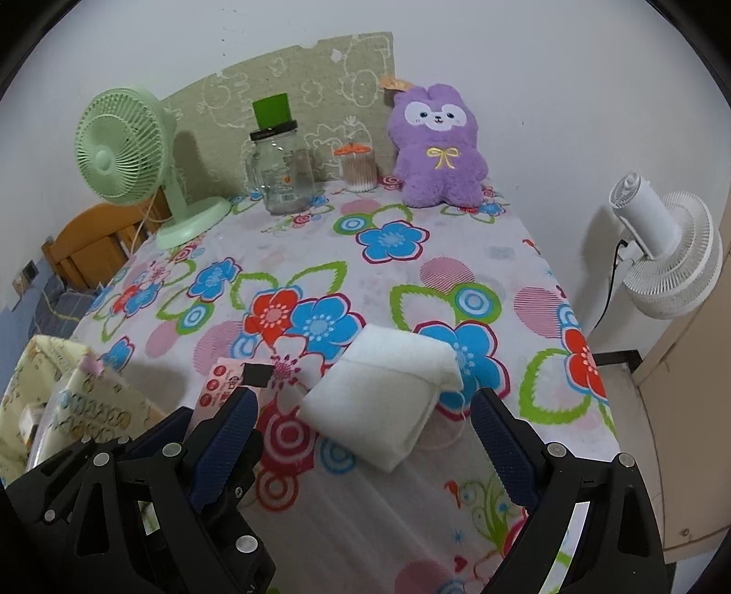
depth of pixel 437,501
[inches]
It's roughly 5 in from the lens.
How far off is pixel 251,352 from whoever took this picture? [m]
About 0.22 m from the camera.
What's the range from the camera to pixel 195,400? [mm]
The depth is 193 mm.
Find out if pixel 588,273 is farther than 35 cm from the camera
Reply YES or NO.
YES
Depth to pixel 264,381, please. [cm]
Approximately 14 cm.
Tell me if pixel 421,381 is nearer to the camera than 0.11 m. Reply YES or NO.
NO
